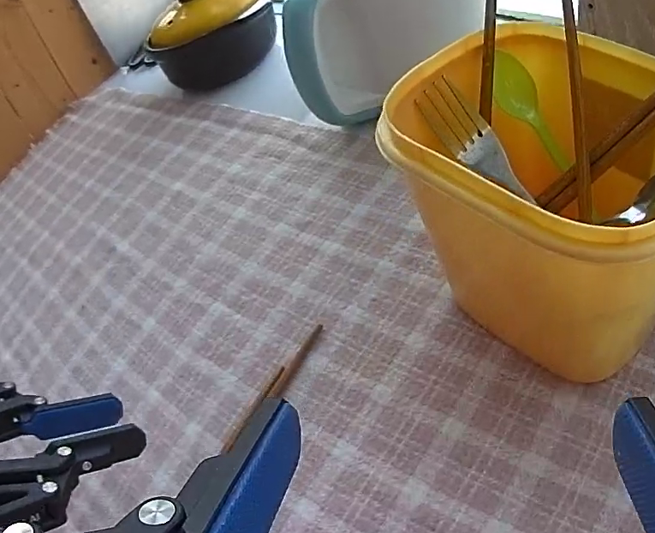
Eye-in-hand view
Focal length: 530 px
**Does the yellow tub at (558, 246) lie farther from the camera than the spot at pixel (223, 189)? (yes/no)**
No

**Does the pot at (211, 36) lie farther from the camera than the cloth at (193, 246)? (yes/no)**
Yes

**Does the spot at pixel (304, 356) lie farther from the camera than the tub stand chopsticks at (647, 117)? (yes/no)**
Yes

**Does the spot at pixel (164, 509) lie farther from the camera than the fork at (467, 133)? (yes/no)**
No

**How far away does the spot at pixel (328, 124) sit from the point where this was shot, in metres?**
Looks like 0.438 metres.

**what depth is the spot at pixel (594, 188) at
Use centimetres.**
It's about 26.8 centimetres away.

